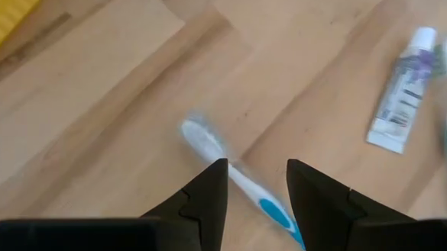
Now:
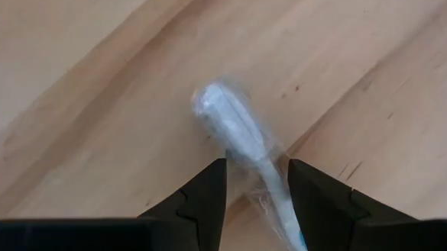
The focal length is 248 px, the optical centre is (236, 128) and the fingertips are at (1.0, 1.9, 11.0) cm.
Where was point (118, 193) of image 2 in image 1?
[123, 194]
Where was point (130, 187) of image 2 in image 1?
[131, 190]
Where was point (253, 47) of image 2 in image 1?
[216, 89]
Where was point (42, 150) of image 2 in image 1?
[69, 164]
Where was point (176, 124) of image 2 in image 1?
[165, 144]
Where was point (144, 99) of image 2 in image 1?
[142, 127]
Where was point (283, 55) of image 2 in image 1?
[235, 93]
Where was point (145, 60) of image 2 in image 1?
[143, 100]
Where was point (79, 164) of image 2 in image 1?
[95, 174]
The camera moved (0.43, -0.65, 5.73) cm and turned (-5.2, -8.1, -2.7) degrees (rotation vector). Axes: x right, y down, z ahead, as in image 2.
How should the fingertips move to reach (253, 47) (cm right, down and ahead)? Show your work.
Match in image 1: (216, 89)
Lens distortion: small, but the parallax is too slight for a reliable depth
Estimated depth ≈ 11.2 cm
Right of the camera = (x − centre x) × depth / focal length = (253 − 236) × 11.2 / 248 = 0.8 cm
Down from the camera = (y − centre y) × depth / focal length = (47 − 128) × 11.2 / 248 = -3.7 cm
From the fingertips = (right, down, depth) − fingertips = (0.8, -3.7, 11.2) − (1.0, 1.9, 11.0) = (-0.2, -5.6, 0.2) cm
Between the fingers? no
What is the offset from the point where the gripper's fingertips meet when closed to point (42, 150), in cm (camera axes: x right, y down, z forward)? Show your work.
Match in image 1: (69, 164)
Lens distortion: small
Corrected for the turn = (69, 164) rotated by (5.2, 8.1, 2.7) degrees = (116, 133)
Shift in x = 116 − 42 = 74 px
Pixels from centre = 116 − 236 = -120 px
Depth = (focal length × move right − pixels from centre × move ahead) / shift = (248 × 0.43 − (-120) × 5.73) / 74 = (106.64 − (-687.6)) / 74 = 794.24 / 74 = 10.7 cm
Right of the camera = (x − centre x) × depth / focal length = (42 − 236) × 10.7 / 248 = -8.4 cm
Down from the camera = (y − centre y) × depth / focal length = (150 − 128) × 10.7 / 248 = 0.9 cm
From the fingertips = (right, down, depth) − fingertips = (-8.4, 0.9, 10.7) − (1.0, 1.9, 11.0) = (-9.4, -1.0, -0.3) cm
Between the fingers? no
